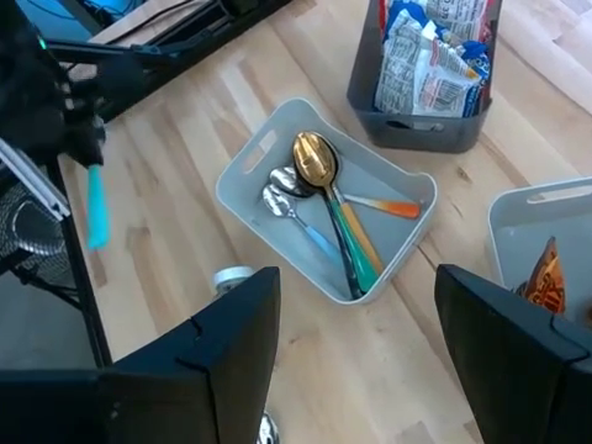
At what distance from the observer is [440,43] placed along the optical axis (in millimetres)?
347

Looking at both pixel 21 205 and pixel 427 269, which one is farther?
pixel 21 205

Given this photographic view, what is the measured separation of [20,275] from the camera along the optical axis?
1.28 m

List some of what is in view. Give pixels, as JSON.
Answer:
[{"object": "utensil tray", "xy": [259, 156]}]

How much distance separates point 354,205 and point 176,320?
24.1cm

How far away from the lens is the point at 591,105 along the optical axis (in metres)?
0.40

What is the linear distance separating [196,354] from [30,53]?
40.2cm

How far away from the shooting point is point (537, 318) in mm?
70

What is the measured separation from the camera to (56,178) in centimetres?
60.9

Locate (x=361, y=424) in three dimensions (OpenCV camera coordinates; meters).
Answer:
(0.062, 0.190, 0.372)

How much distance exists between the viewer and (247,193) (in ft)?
1.48

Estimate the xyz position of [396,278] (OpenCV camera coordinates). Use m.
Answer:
(0.104, 0.057, 0.405)

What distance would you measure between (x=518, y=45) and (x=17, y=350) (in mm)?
1840

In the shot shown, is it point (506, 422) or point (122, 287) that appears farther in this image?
point (122, 287)

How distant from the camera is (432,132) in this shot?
396 millimetres

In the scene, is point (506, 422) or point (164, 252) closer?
point (506, 422)

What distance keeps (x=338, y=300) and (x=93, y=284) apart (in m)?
0.32

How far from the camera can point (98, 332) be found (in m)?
0.50
